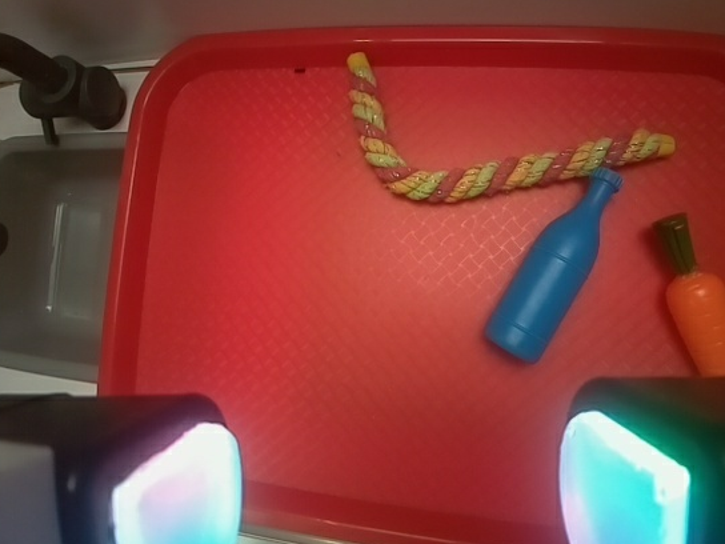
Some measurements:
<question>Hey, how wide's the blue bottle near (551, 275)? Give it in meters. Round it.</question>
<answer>0.03 meters</answer>
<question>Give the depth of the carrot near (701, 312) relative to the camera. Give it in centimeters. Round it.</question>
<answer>21 centimeters</answer>
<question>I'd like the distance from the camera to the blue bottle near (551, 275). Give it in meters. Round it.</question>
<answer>0.22 meters</answer>
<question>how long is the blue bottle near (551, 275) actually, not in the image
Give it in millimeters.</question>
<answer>109 millimeters</answer>
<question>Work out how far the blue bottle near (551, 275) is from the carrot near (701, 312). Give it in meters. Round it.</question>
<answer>0.08 meters</answer>
